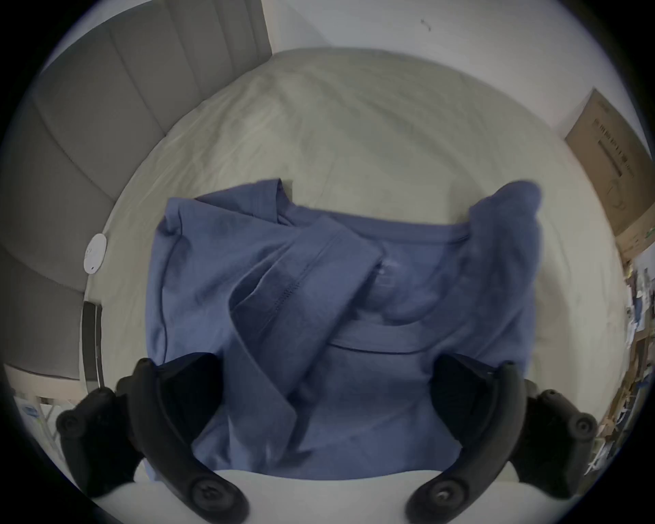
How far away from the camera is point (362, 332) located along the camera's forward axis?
9.5 cm

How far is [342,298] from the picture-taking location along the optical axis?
0.308 ft

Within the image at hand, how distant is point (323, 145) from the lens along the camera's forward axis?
158 millimetres

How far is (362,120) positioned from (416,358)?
0.221m

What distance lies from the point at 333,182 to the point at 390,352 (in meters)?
0.124

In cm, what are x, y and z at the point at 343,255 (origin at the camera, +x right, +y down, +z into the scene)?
(0.8, -0.4, 10.2)

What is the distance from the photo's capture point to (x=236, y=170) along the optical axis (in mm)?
156

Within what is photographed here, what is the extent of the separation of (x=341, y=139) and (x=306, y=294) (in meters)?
0.150

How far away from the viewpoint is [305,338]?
87mm

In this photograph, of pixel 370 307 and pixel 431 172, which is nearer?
pixel 370 307

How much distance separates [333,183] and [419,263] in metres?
0.086

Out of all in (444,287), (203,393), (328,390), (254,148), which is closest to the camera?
(203,393)

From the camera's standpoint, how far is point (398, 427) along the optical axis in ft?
0.233

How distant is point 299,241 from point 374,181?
0.265 feet

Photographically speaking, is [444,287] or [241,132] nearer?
[444,287]

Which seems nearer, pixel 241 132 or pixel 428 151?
pixel 428 151

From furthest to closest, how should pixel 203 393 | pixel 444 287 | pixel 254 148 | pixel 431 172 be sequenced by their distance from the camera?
pixel 254 148, pixel 431 172, pixel 444 287, pixel 203 393

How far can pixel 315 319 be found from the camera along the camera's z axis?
0.091 metres

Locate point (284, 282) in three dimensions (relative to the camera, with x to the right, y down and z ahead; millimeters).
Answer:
(-22, 10, 96)

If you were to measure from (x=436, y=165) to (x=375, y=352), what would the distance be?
0.538 feet

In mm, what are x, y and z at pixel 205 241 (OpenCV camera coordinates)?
(-83, -15, 115)

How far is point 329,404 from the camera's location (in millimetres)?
81

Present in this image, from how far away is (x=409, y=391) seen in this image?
3.16 inches
